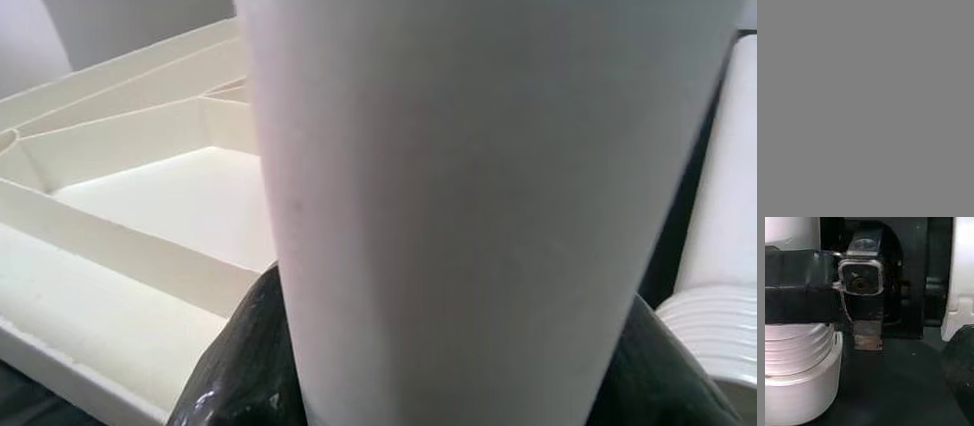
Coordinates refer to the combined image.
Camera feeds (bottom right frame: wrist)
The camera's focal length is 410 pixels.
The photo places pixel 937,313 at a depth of 13 cm.
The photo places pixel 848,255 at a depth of 11 cm.
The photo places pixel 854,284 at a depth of 12 cm.
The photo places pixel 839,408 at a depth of 21 cm.
